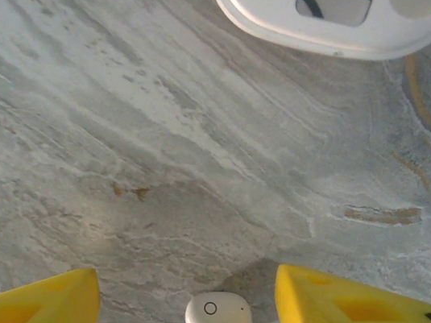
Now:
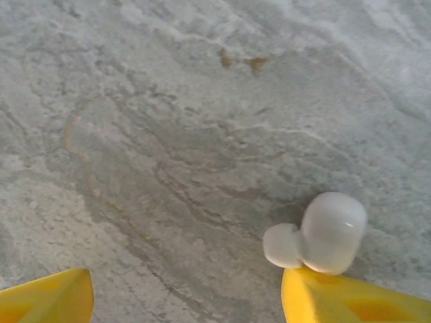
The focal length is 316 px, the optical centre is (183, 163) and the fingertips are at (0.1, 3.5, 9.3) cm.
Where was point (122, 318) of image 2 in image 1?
out of view
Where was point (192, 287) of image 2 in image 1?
out of view
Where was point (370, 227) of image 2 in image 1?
[242, 305]
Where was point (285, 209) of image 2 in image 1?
[177, 295]
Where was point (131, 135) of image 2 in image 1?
[47, 246]
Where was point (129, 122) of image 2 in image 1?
[44, 236]
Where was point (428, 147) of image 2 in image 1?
[272, 246]
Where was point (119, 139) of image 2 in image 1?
[37, 249]
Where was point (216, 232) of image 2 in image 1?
[125, 317]
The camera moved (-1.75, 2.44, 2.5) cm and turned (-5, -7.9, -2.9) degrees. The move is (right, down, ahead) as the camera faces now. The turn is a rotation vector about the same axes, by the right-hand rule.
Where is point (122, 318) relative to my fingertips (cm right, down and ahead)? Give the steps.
Same point in image 1: out of view, so can't triangulate
Depth ≈ 11.5 cm
Right of the camera = (x − centre x) × depth ÷ focal length = (122 − 183) × 11.5 ÷ 316 = -2.2 cm
Down from the camera = (y − centre y) × depth ÷ focal length = (318 − 163) × 11.5 ÷ 316 = 5.6 cm
From the fingertips = (right, down, depth) − fingertips = (-2.2, 5.6, 11.5) − (0.1, 3.5, 9.3) = (-2.3, 2.1, 2.2) cm
Is that point where the fingertips would close? no
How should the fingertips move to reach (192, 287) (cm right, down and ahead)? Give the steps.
Same point in image 1: out of view, so can't triangulate
Depth ≈ 10.5 cm
Right of the camera = (x − centre x) × depth ÷ focal length = (192 − 183) × 10.5 ÷ 316 = 0.3 cm
Down from the camera = (y − centre y) × depth ÷ focal length = (287 − 163) × 10.5 ÷ 316 = 4.1 cm
From the fingertips = (right, down, depth) − fingertips = (0.3, 4.1, 10.5) − (0.1, 3.5, 9.3) = (0.2, 0.6, 1.2) cm
Is that point where the fingertips would close? maybe
